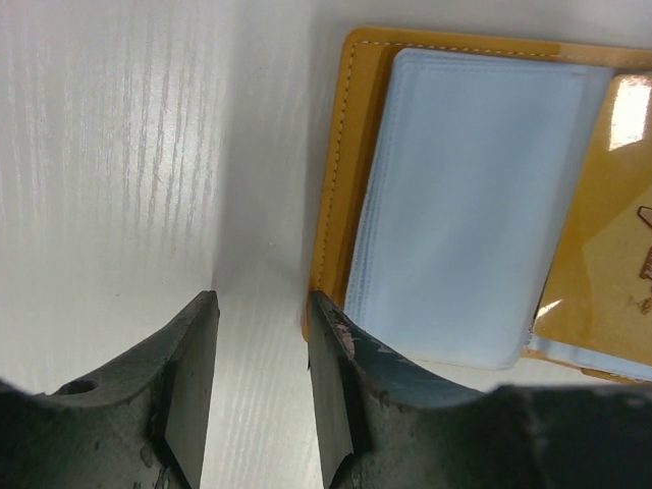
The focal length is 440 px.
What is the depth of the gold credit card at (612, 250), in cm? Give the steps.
Actual size ≈ 8.8 cm
Endpoints: (612, 80), (612, 358)
Size in the image = 358 - 80 = 278 px
Distance = focal length · actual size / size in the image = 440 · 8.8 / 278 = 13.9 cm
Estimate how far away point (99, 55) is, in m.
0.127
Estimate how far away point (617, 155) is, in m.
0.125
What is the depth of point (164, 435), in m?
0.069
